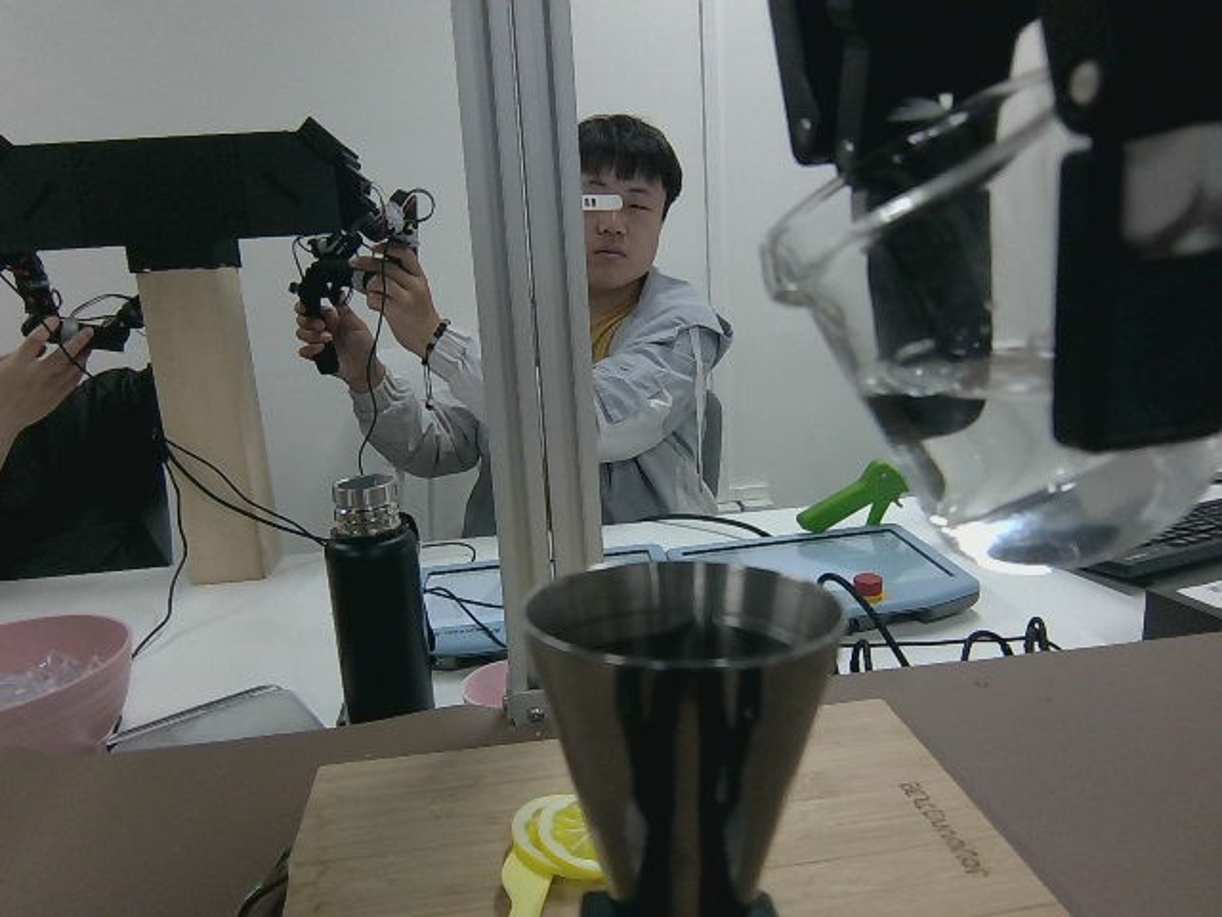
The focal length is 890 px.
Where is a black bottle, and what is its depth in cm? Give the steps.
Pixel: (371, 553)
Opposite edges: (333, 602), (420, 591)
Size in the image = sqrt((420 - 333)^2 + (602 - 591)^2) = 88 px
Physical size ≈ 6.6 cm
Depth = focal length * physical size / size in the image = 890 * 6.6 / 88 = 66.8 cm
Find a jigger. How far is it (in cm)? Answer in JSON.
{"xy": [680, 669], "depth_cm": 13.3}
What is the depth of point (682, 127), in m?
2.37
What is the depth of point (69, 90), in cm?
214.3
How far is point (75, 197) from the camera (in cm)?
102.5
